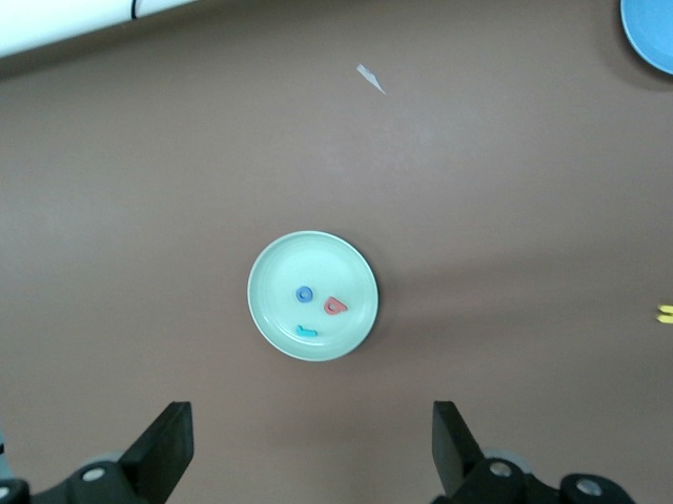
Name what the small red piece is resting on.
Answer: The pale green plate
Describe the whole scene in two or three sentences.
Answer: A pale green plate holding three small colourful pieces sits near the middle of a plain brownish surface. Part of a blue round object shows at the top right, a small yellow object is at the right edge, and a pale scrap lies towards the top. Two black gripper parts reach in from the bottom corners.
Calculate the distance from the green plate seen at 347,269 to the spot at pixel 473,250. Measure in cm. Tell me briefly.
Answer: About 18.3 cm.
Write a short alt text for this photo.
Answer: Small colourful pieces on a round plate, seen from above between two black gripper fingers.
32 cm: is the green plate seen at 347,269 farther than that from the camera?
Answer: yes
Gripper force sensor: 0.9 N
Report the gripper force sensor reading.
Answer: 0.9 N
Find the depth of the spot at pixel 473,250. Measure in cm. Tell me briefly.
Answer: It's 57.8 cm away.
